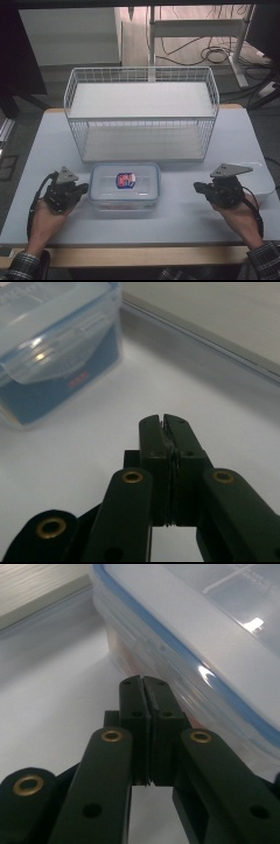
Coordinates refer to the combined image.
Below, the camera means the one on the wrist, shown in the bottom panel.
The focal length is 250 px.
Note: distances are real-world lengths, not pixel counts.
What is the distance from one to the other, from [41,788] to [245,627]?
17.8 centimetres

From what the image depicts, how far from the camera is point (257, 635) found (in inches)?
7.21

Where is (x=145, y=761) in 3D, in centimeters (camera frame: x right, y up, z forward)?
(0.2, -2.0, 8.8)

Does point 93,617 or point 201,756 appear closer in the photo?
point 201,756

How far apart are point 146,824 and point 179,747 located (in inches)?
2.53

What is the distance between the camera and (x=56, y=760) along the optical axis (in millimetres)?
136

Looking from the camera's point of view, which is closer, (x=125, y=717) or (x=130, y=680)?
(x=125, y=717)

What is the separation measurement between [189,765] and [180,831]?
69 millimetres

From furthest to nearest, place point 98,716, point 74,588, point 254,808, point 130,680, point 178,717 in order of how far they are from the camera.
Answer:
point 74,588 > point 98,716 > point 130,680 > point 178,717 > point 254,808

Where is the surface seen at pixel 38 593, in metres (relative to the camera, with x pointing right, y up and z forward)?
(-0.071, 0.077, 0.173)

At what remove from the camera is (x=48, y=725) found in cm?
14.5

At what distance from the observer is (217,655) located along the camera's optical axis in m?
0.173

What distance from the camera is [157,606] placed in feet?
0.625

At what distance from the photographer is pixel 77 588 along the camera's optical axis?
184 millimetres

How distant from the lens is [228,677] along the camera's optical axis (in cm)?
16.6

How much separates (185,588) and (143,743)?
15.9 cm

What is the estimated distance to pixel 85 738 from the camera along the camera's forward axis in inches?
5.61

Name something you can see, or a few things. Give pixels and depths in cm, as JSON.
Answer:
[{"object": "container", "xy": [251, 651], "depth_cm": 17.6}]
